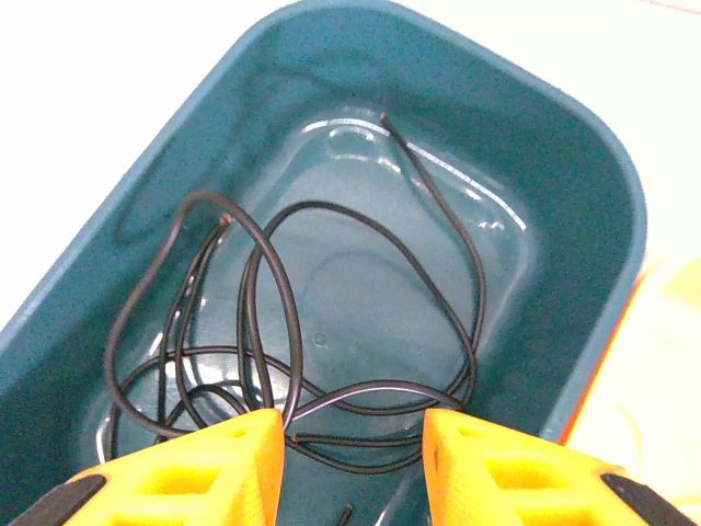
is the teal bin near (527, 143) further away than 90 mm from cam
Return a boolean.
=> true
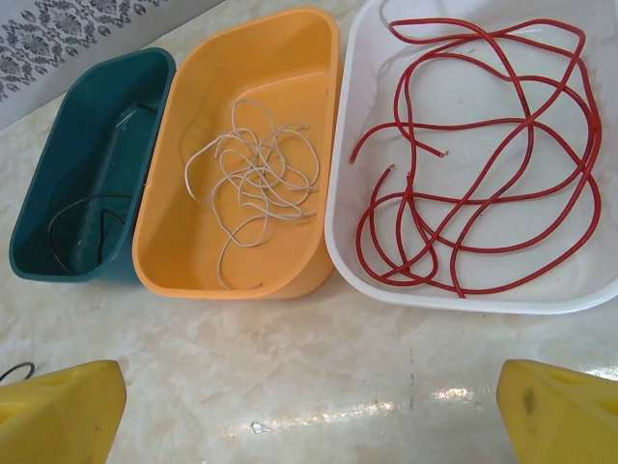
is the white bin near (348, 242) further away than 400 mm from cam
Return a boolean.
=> false
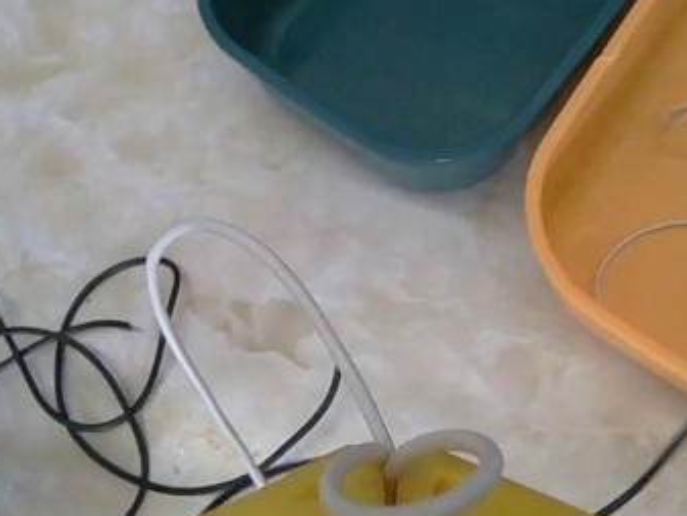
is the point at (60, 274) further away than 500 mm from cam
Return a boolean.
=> false
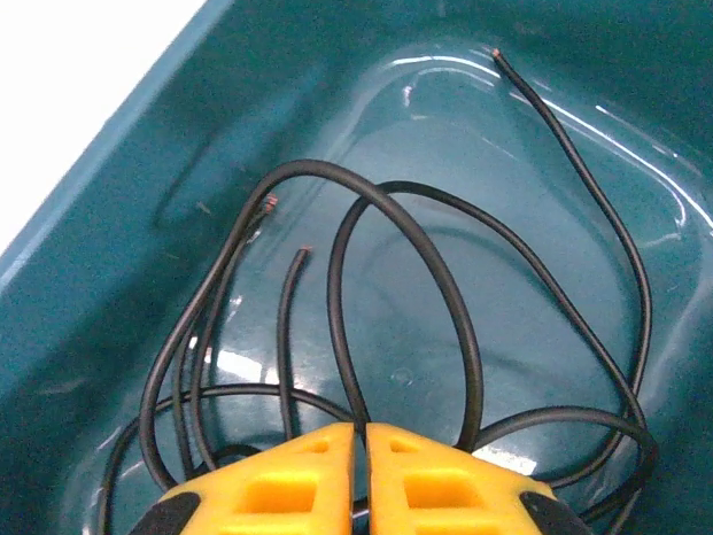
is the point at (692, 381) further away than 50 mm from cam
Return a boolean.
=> true
